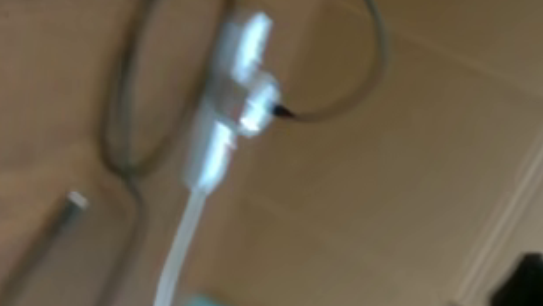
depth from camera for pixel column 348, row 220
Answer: The camera is separated from pixel column 348, row 220 by 1020 mm.
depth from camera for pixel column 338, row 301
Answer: The camera is separated from pixel column 338, row 301 by 1056 mm.
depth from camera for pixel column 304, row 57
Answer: The camera is separated from pixel column 304, row 57 by 989 mm.
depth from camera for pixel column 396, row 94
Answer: The camera is separated from pixel column 396, row 94 by 967 mm.
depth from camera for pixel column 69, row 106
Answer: The camera is separated from pixel column 69, row 106 by 325 mm.
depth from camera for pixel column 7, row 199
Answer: The camera is separated from pixel column 7, row 199 by 309 mm.
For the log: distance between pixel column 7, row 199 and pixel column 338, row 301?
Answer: The distance of pixel column 7, row 199 from pixel column 338, row 301 is about 832 mm.
